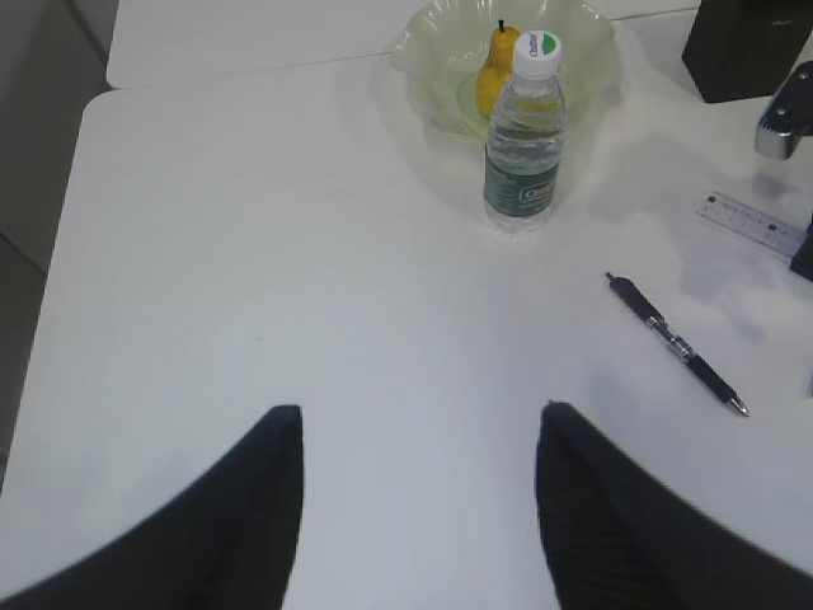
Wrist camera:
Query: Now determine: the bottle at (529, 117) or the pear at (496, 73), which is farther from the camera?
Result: the pear
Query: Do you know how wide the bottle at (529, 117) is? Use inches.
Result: 2.2 inches
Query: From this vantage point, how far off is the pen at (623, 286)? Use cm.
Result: 51.1 centimeters
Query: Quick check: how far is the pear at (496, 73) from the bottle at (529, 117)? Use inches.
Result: 6.0 inches
